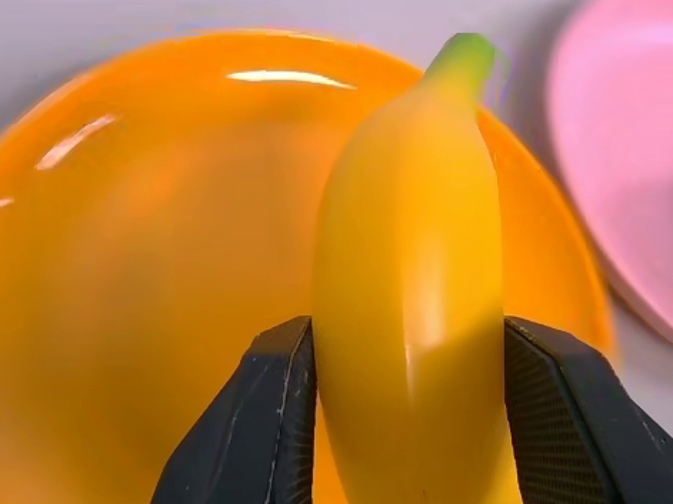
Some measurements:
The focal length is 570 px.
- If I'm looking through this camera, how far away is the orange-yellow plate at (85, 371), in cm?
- 15.8cm
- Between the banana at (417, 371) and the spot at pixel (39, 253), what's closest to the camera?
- the banana at (417, 371)
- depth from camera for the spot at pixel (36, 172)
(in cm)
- 17.2cm
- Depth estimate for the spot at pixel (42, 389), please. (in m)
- 0.152m
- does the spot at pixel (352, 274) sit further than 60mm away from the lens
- yes
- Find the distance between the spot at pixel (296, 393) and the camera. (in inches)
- 3.1in
